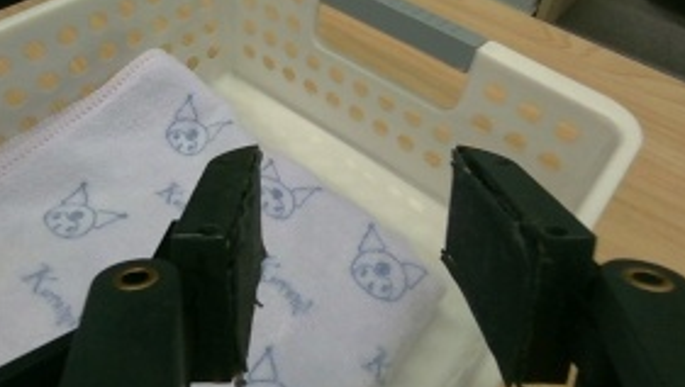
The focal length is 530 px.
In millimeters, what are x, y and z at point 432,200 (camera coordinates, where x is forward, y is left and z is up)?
(257, -43, -3)

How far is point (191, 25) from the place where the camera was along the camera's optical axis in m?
0.262

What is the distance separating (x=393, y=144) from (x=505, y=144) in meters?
0.057

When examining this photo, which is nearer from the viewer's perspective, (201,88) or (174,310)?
(174,310)

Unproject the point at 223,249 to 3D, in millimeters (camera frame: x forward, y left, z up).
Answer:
(73, 17, -8)

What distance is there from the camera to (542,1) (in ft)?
4.212

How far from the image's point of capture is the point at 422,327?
21.5 cm

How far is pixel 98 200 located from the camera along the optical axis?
0.215 m

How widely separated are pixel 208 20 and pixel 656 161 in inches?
9.85

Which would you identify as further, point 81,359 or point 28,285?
point 28,285

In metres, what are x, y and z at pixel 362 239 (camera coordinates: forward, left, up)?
(0.208, -0.007, -0.018)

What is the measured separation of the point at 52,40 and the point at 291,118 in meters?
0.123

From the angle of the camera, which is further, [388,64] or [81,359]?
[388,64]

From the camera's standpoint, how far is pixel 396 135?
25.1cm

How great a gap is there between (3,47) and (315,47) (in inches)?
5.25

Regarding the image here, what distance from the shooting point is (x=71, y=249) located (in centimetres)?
20.0

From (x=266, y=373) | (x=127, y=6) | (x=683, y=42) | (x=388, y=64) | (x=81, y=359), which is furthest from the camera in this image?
(x=683, y=42)

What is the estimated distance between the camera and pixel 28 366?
64 millimetres

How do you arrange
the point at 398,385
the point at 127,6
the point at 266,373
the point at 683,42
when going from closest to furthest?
the point at 266,373
the point at 398,385
the point at 127,6
the point at 683,42

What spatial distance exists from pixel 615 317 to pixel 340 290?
0.451 feet

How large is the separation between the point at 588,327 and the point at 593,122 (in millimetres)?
135

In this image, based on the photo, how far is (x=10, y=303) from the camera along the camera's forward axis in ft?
0.600

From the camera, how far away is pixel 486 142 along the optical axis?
222mm
